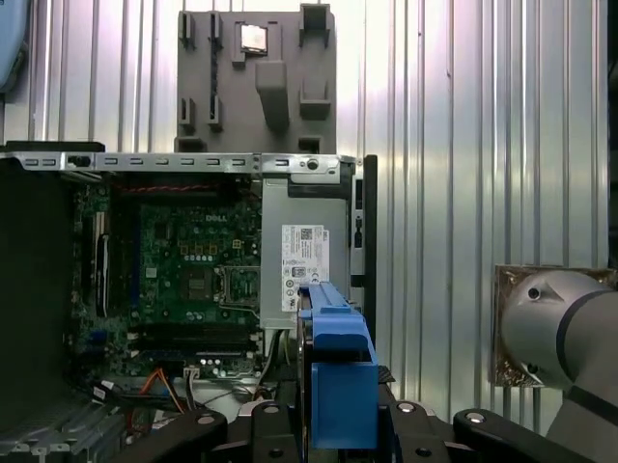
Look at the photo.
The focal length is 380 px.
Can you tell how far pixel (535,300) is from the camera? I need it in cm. 46.3 cm
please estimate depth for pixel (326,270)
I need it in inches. 13.6 in
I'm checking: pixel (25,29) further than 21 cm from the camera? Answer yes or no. yes
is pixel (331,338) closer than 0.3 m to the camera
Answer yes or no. yes
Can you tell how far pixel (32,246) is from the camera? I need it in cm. 39.2 cm
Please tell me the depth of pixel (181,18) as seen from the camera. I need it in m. 0.482 m
